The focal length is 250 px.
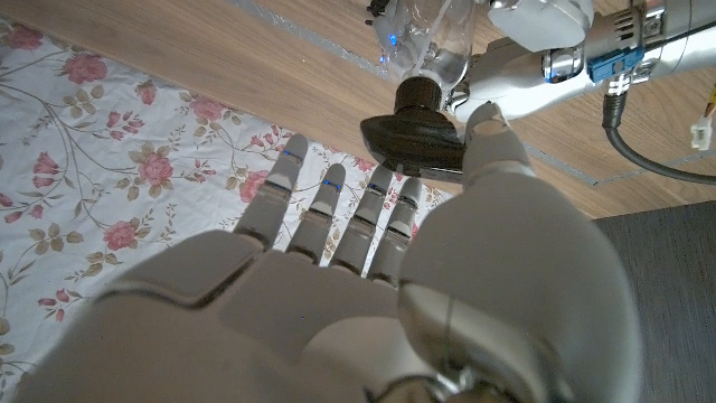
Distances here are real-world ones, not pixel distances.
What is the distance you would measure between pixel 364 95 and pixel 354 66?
0.196 ft

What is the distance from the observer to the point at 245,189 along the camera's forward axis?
0.55 m

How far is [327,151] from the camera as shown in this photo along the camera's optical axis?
63.2cm

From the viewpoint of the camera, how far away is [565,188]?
23.60 inches

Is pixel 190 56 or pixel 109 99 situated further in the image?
pixel 109 99

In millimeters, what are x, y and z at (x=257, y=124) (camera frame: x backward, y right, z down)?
(-579, -244, -184)

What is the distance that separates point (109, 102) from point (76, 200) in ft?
0.60

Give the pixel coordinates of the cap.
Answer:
(414, 127)

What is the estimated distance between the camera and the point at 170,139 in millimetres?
511

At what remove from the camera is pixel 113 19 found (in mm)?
391

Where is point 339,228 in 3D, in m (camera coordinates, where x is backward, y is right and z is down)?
(-0.615, -0.057, 0.043)

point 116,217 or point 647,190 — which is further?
point 647,190

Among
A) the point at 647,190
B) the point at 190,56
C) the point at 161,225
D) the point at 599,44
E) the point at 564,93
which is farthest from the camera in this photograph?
the point at 647,190

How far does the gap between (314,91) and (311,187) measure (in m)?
0.22

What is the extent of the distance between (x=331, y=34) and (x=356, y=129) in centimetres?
20.3

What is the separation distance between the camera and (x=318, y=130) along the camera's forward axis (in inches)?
22.33

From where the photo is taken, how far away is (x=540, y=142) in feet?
1.55

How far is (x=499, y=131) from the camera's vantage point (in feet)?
0.29
